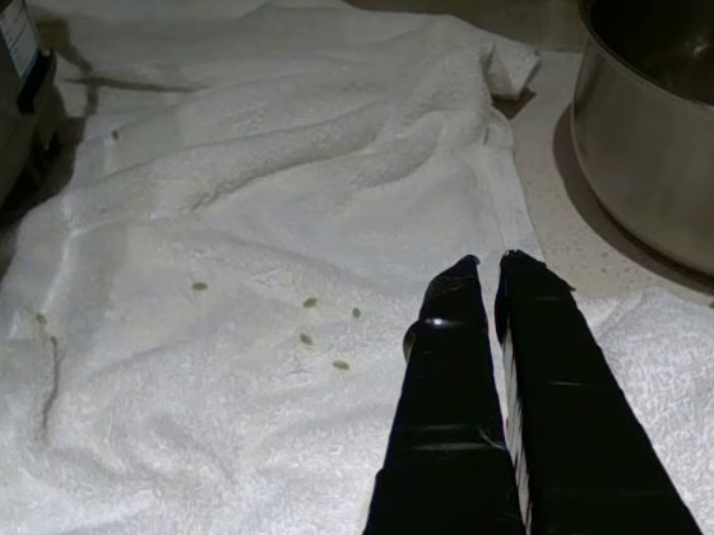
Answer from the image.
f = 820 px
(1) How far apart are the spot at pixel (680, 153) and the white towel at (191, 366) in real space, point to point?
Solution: Somewhere around 0.26 m.
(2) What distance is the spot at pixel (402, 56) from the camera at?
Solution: 0.60 m, roughly.
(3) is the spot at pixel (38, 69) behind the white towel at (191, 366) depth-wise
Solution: yep
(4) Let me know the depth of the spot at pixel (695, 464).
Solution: Around 0.28 m.
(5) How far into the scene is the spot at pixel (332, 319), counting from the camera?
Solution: About 0.43 m from the camera.
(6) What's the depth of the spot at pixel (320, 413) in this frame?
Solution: Looks like 0.38 m.
